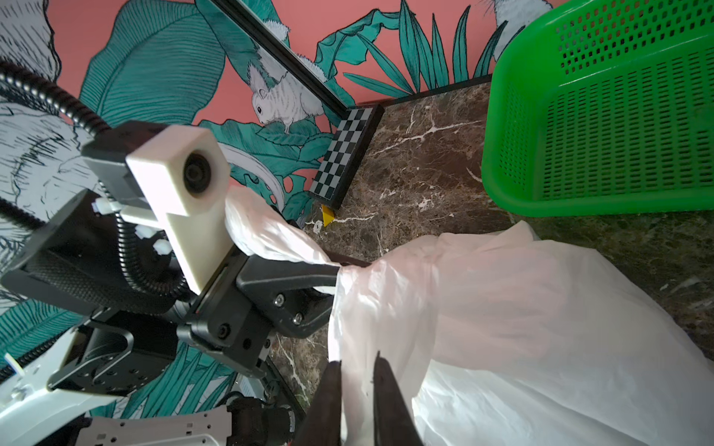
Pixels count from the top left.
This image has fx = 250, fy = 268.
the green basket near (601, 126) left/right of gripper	right
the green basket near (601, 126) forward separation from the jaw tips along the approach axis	288 millimetres
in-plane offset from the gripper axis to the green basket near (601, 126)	right 321 millimetres, up 55 millimetres
